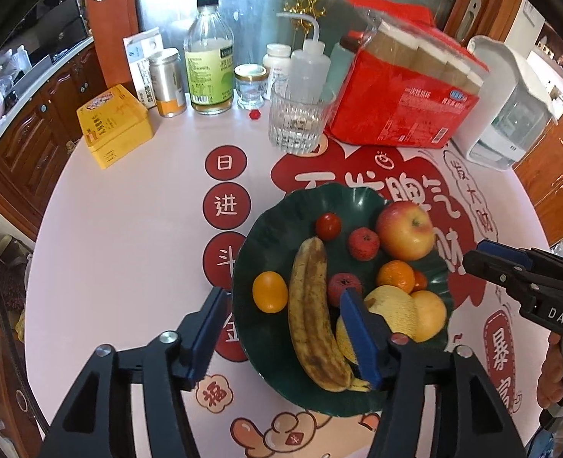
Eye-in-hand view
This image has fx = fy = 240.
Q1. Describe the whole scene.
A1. A dark green dish of assorted fruit, including a browned banana, sits on a pale pink table with red and white printed designs. Bottles, a glass, a yellow box and a red package stand along the far side of the table. Black gripper fingers reach in from the bottom, and another black gripper is visible at the right.

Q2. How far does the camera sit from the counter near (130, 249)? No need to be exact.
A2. 222 millimeters

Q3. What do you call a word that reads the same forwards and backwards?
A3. A palindrome

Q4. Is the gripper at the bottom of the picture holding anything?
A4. No, it looks empty

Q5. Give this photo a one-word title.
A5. Fruit

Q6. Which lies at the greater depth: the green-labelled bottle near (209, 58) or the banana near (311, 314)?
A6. The green-labelled bottle

